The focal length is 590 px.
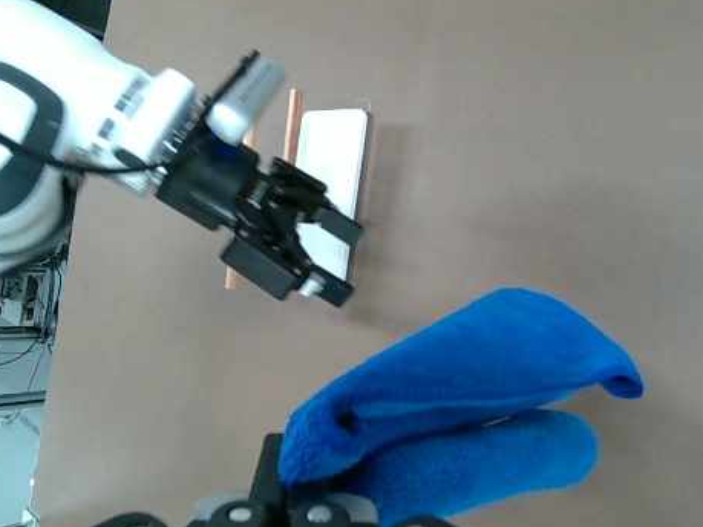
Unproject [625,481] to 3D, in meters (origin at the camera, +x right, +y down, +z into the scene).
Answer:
(0.254, 0.202, 0.554)

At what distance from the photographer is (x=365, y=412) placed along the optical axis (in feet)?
0.499

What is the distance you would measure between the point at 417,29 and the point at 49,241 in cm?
49.1

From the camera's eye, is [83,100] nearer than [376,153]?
Yes

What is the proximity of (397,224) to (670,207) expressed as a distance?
0.296m

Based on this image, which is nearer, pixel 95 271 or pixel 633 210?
pixel 633 210

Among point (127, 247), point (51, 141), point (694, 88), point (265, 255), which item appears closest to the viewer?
point (51, 141)

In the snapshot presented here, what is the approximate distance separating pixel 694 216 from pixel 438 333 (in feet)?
1.488

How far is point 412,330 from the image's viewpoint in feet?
2.307

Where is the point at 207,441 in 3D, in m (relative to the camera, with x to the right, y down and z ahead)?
(-0.222, 0.274, 0.909)

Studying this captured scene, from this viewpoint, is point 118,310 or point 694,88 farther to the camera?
point 118,310

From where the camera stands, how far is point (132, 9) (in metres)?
1.120

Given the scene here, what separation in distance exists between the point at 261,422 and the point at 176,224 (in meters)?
0.365

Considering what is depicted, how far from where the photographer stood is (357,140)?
760mm

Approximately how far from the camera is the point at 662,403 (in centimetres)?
54.0

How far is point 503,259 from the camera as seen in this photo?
0.642 metres

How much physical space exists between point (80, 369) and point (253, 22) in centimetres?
73.6

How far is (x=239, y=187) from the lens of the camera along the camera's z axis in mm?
469

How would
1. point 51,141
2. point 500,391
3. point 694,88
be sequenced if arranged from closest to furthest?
point 500,391, point 51,141, point 694,88

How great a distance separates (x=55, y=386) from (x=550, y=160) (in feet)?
3.497

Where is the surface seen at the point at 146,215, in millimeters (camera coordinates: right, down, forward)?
(-366, -86, 1044)

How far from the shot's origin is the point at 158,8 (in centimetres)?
106.6

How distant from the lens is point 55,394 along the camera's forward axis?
120.0 centimetres
